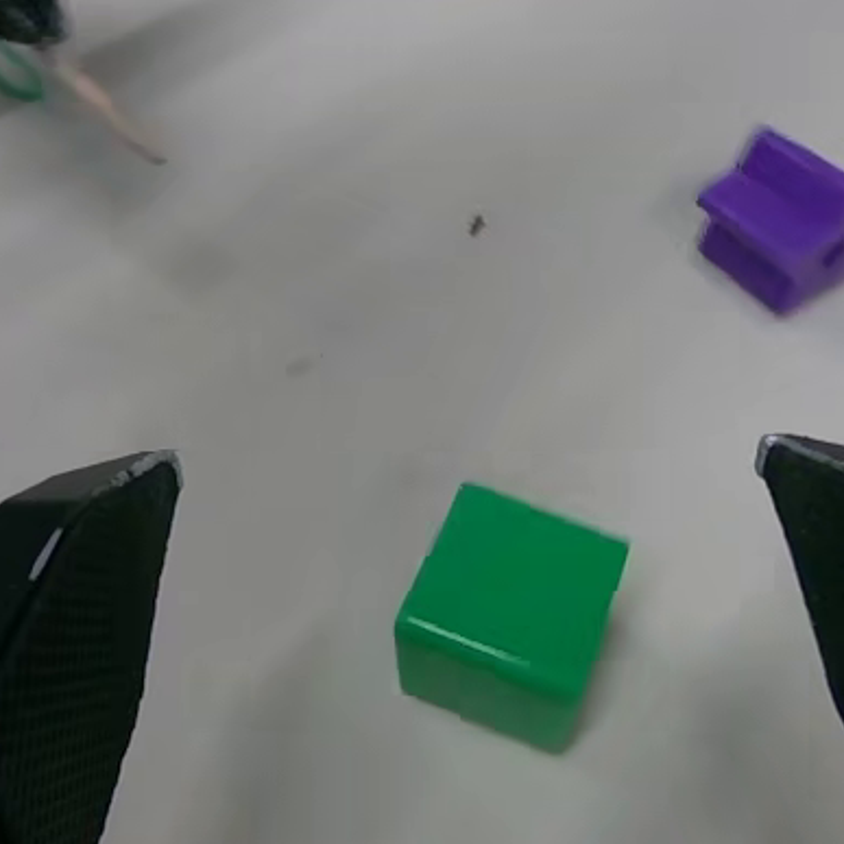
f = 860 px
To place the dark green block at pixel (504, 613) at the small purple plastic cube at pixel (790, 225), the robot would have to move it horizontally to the right in the image.
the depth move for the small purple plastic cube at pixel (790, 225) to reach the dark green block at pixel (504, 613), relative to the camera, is closer
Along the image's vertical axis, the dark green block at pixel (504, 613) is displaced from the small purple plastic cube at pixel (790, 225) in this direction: down.
